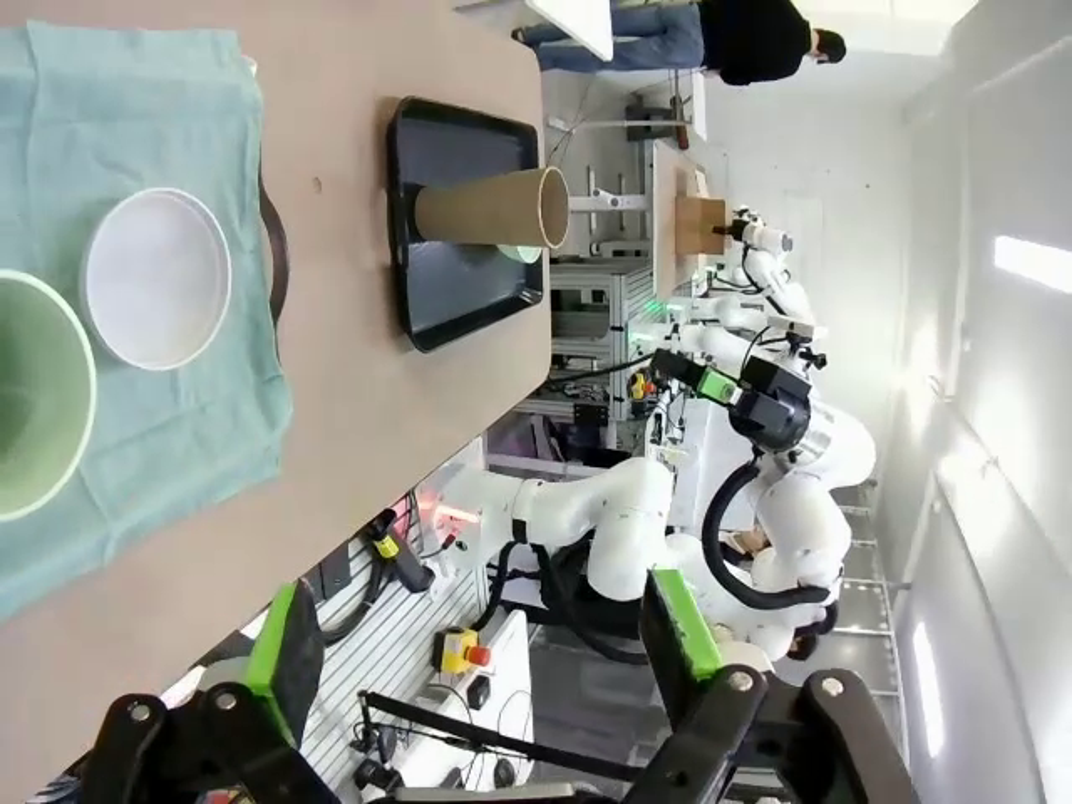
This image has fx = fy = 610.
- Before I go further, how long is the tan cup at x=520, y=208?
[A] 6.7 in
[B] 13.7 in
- [A] 6.7 in
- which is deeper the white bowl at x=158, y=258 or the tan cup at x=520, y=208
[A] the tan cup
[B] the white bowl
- [A] the tan cup
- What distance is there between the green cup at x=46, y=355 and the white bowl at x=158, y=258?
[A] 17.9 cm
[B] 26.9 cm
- [A] 17.9 cm
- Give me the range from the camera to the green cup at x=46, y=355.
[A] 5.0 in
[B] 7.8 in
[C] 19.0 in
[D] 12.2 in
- [B] 7.8 in
